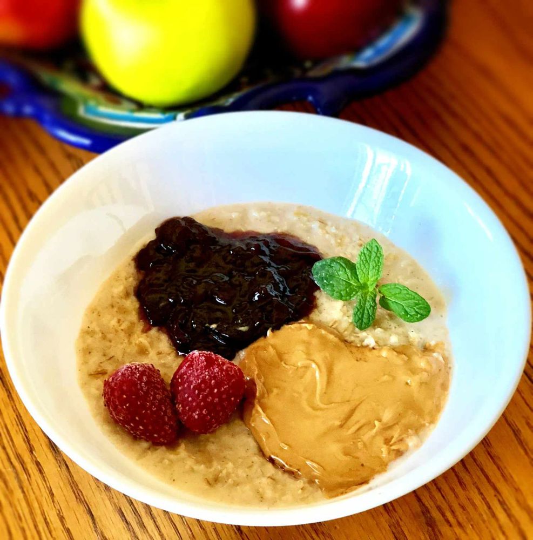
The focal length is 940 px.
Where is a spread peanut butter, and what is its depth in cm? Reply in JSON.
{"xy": [339, 404], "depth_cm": 27.6}
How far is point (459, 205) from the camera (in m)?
0.303
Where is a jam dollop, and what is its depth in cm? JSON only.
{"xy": [222, 285], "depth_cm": 30.2}
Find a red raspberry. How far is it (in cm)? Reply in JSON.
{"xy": [207, 390], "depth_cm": 26.8}
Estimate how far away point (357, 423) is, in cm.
27.4
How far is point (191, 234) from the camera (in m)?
0.312
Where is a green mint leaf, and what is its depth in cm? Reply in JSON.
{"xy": [404, 302], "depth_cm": 29.4}
